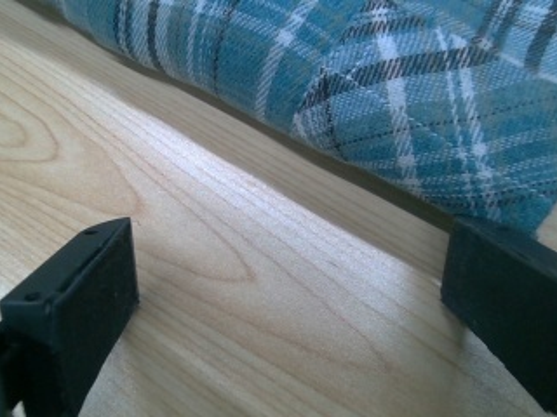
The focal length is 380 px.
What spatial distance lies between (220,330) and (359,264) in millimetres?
42

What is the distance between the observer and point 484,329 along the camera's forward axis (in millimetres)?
78

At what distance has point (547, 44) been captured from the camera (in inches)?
4.17

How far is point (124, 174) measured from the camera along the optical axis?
11.8cm

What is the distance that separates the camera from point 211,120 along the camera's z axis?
13.0 centimetres

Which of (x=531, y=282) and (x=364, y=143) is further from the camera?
(x=364, y=143)

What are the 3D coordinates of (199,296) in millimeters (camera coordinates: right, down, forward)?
(-21, 24, 101)

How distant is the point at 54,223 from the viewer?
109 millimetres

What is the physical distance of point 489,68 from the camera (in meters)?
0.092

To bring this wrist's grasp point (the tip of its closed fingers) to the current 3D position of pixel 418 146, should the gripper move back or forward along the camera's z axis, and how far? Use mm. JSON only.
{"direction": "back", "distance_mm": 19}

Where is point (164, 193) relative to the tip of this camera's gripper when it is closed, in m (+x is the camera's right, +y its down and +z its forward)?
(-0.037, -0.011, 0.003)

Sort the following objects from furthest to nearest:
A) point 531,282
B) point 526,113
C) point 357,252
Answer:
point 357,252, point 526,113, point 531,282

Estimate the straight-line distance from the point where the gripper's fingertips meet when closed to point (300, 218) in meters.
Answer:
0.006

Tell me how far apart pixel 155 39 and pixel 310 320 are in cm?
9.6

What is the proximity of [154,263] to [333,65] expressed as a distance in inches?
2.82

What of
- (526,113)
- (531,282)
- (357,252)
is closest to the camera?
(531,282)

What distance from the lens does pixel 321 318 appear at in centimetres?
10.0

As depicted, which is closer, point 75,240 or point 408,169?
point 75,240

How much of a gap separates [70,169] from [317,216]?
80mm

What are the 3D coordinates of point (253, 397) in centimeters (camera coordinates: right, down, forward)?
(-0.6, 4.5, 9.0)

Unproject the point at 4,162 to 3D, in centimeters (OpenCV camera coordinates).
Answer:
(-9.0, -1.5, 11.8)

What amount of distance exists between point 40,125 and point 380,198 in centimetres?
11.7

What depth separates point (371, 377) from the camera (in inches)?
3.69

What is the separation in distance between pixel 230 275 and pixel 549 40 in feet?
0.351

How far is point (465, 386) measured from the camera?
3.70 inches

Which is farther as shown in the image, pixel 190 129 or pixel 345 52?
pixel 190 129

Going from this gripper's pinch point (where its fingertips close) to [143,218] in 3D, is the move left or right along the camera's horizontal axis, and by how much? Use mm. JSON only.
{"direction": "left", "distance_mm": 42}
